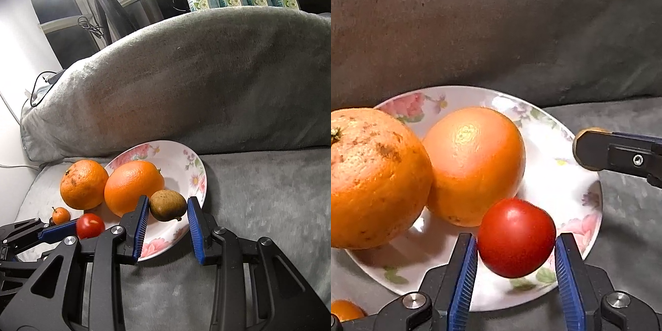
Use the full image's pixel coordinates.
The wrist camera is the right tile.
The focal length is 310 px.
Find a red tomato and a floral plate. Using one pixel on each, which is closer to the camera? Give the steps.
Red tomato: at (516, 238), depth ~ 11.0 cm
Floral plate: at (575, 175), depth ~ 21.6 cm
Comparison: 11.0 < 21.6
Closer: red tomato
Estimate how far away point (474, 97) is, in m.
0.251
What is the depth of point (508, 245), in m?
0.110
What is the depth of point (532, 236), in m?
0.112
